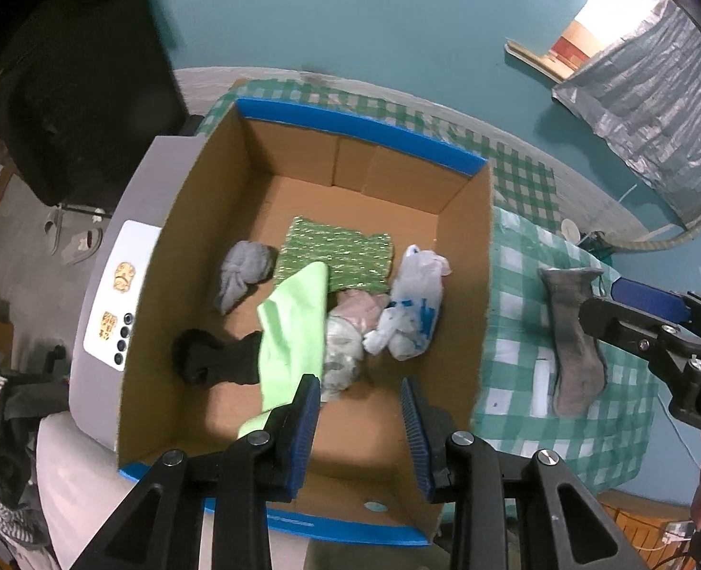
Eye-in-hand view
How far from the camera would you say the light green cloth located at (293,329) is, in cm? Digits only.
22.1
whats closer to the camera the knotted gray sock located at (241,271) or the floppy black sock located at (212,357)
floppy black sock
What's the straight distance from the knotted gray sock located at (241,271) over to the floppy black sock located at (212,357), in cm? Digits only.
7.9
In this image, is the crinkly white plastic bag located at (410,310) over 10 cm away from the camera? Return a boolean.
True
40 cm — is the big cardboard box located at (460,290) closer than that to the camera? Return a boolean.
True
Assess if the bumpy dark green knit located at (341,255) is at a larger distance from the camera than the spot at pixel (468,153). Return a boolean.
True
